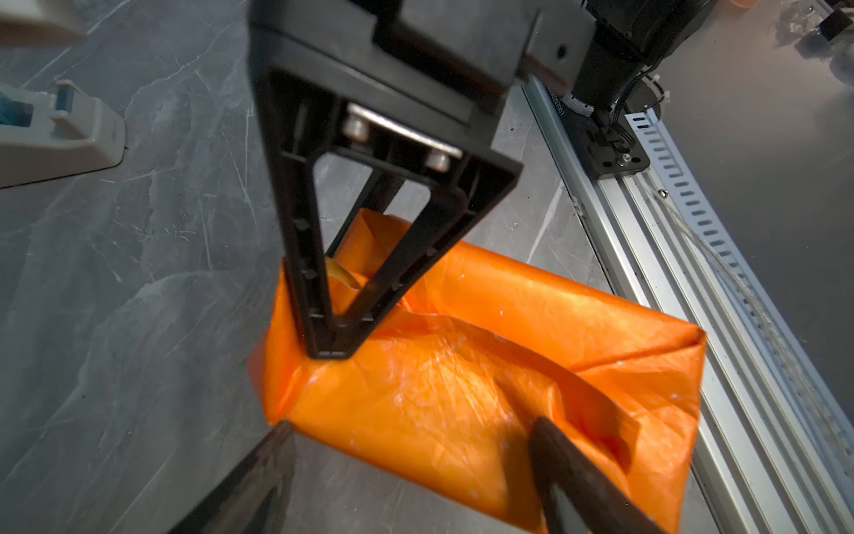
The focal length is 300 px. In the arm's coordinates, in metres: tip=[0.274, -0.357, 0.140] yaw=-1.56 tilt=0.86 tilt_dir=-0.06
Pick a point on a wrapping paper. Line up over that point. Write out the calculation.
Wrapping paper: at (502, 345)
Where the gripper would land: (416, 427)
Offset right in the image ≈ 0.033 m
Offset up in the image ≈ 0.026 m
Image right, in the arm's axes = (cos(yaw), sin(yaw)) = (cos(-1.56), sin(-1.56)) = (0.011, -1.000)
Image up, in the arm's axes = (-sin(yaw), cos(yaw)) = (1.000, 0.011)
Move = offset right · image right + offset up · image up = 0.033 · (0.011, -1.000) + 0.026 · (1.000, 0.011) = (0.026, -0.033) m
Target = tip + move = (0.274, -0.357) + (0.026, -0.033) = (0.300, -0.390) m
Distance to move = √(0.026² + (-0.033)²) = 0.042 m
Lined up already (within 0.02 m)? 0.042 ≥ 0.02, so no
